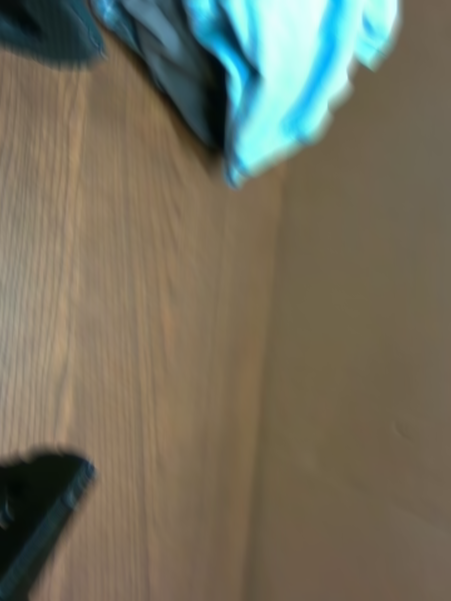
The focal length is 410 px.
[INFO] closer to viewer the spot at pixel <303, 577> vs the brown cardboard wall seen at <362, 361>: brown cardboard wall seen at <362, 361>
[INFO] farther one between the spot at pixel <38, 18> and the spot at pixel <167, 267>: spot at pixel <167, 267>
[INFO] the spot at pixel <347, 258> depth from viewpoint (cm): 56.1
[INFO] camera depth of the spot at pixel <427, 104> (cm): 47.8
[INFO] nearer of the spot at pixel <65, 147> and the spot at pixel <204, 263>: spot at pixel <65, 147>
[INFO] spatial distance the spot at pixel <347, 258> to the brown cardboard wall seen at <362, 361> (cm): 14.2
